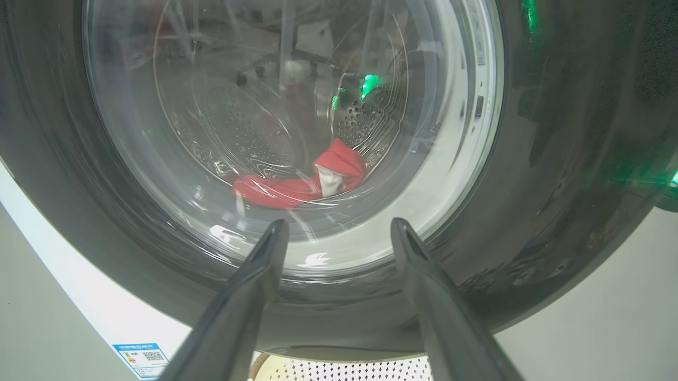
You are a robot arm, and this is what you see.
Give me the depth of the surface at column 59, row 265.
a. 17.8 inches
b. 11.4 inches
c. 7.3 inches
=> b
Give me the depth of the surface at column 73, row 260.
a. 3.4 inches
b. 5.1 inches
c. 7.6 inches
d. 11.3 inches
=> d
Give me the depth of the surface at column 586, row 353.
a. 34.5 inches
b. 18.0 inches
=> b
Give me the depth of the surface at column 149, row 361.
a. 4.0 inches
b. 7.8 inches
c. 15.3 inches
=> c
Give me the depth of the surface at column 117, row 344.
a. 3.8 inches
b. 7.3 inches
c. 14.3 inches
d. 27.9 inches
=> c
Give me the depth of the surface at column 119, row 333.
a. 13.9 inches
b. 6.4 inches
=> a
